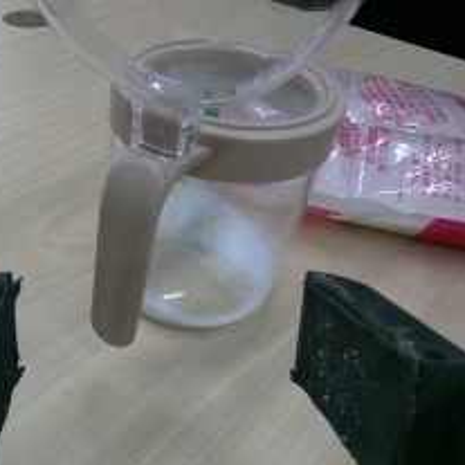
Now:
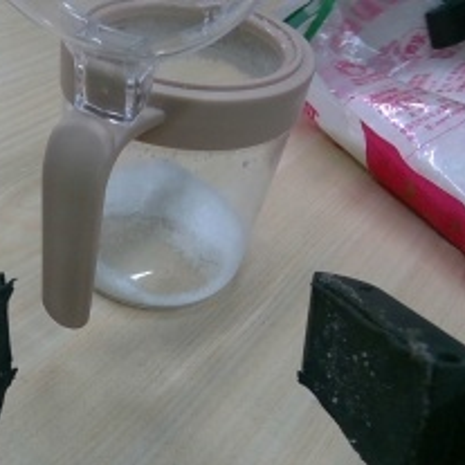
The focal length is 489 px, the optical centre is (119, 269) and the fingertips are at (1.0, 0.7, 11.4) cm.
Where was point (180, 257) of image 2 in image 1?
[214, 279]
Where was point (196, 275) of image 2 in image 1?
[229, 297]
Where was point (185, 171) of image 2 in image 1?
[221, 201]
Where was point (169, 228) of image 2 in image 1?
[203, 252]
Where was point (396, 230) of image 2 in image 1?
[421, 257]
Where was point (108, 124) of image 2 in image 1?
[162, 161]
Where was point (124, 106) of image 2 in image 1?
[177, 146]
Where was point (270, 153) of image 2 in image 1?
[304, 186]
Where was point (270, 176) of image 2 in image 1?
[303, 206]
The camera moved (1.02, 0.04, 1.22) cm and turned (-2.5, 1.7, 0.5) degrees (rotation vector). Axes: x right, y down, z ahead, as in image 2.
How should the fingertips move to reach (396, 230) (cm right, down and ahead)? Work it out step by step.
In image 1: (421, 257)
Lens distortion: small
With the camera's turn undone = (421, 257) rotated by (2.5, -1.7, -0.5) degrees = (402, 233)
Parallax in x = 402 - 396 = 6 px, too small to triangulate
Depth: about 24.2 cm
Right of the camera = (x - centre x) * depth / focal length = (396 - 119) * 24.2 / 489 = 13.7 cm
Down from the camera = (y - centre y) * depth / focal length = (230 - 269) * 24.2 / 489 = -1.9 cm
Offset = (right, down, depth) - fingertips = (13.7, -1.9, 24.2) - (1.0, 0.7, 11.4) = (12.7, -2.6, 12.8) cm
Would the fingertips close on that exact spot? no
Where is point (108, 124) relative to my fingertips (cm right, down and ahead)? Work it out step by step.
In image 1: (162, 161)
Lens distortion: small
With the camera's turn undone = (162, 161) rotated by (2.5, -1.7, -0.5) degrees = (147, 138)
Parallax in x = 147 - 108 = 39 px
Pixels from centre = 147 - 119 = 28 px
Depth = (focal length * move right - pixels from centre * move ahead) / parallax = (489 * 1.02 - 28 * 1.22) / 39 = (498.78 - 34.16) / 39 = 464.62 / 39 = 11.9 cm
Right of the camera = (x - centre x) * depth / focal length = (108 - 119) * 11.9 / 489 = -0.3 cm
Down from the camera = (y - centre y) * depth / focal length = (124 - 269) * 11.9 / 489 = -3.5 cm
Offset = (right, down, depth) - fingertips = (-0.3, -3.5, 11.9) - (1.0, 0.7, 11.4) = (-1.3, -4.2, 0.5) cm
Would the fingertips close on that exact spot? no
